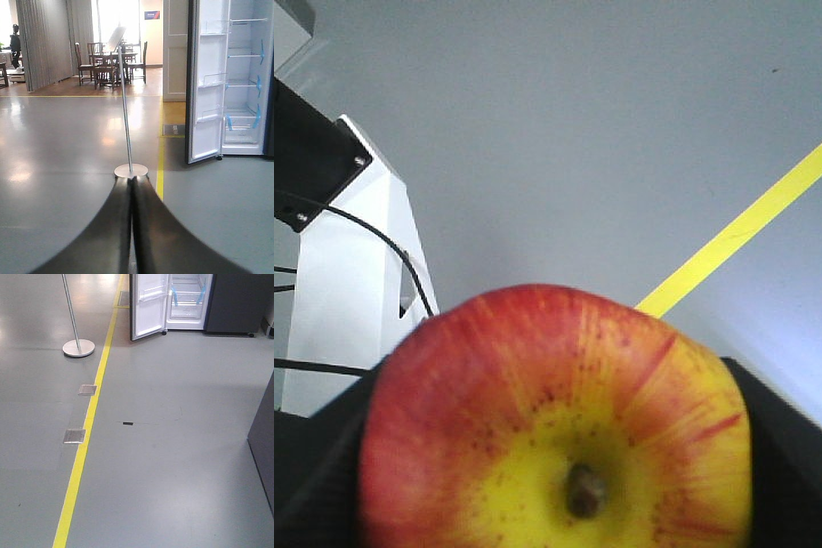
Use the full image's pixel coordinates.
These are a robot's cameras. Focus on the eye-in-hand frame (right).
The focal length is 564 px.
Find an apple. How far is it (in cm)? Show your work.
Pixel: (559, 411)
Opposite edges: (368, 416), (747, 416)
Size in the image = 747 − 368 = 379 px
True size ≈ 5.9 cm
Depth = focal length × true size ÷ size in the image = 564 × 5.9 ÷ 379 = 8.8 cm
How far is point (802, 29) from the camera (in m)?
1.31
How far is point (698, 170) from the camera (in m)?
1.26
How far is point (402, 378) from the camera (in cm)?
8.9
